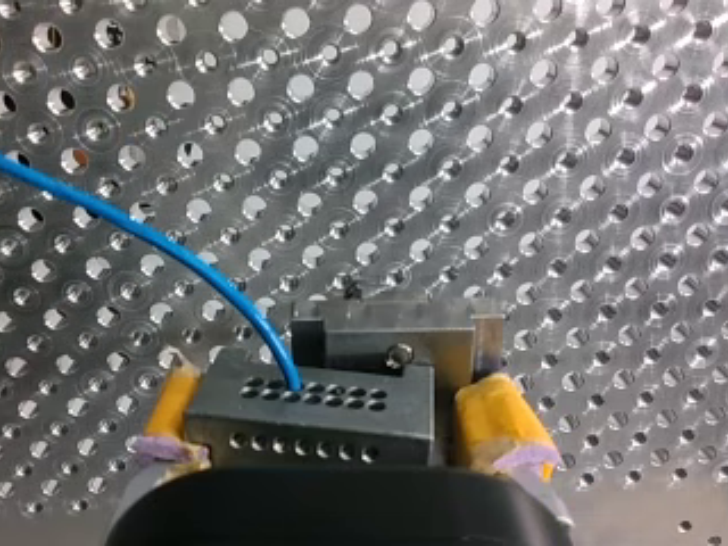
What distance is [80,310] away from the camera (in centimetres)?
25.9

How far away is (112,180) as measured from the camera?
0.24m

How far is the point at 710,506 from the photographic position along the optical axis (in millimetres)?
315

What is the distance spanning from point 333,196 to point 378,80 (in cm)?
4.3

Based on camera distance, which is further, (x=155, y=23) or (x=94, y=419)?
(x=94, y=419)

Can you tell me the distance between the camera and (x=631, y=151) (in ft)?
0.81

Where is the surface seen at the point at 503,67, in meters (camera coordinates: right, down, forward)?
(0.046, -0.068, 0.233)

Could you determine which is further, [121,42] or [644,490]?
[644,490]

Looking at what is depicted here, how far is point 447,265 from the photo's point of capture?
0.26m

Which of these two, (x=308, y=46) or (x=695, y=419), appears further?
(x=695, y=419)

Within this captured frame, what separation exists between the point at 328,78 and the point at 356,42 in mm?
14

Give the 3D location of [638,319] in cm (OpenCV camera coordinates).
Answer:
(10.7, 1.8, 27.5)

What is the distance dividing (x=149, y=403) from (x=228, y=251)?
0.252 feet

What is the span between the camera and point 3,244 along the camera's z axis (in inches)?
9.73

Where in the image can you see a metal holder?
(394, 335)

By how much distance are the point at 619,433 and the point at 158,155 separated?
21.9 centimetres

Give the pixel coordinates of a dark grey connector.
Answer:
(312, 410)

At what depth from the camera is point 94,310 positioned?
25.9cm

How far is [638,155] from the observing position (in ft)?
0.81

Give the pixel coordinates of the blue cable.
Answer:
(76, 196)
